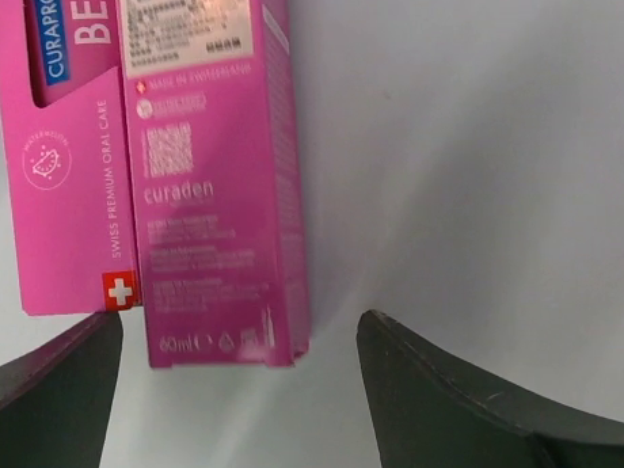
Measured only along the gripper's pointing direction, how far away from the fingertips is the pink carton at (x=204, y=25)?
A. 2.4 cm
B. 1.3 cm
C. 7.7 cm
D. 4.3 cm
D. 4.3 cm
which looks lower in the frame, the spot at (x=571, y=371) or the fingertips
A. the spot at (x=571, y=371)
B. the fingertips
A. the spot at (x=571, y=371)
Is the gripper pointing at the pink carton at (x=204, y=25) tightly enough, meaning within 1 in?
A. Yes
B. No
B. No
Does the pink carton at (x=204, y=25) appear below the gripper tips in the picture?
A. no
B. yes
A. no
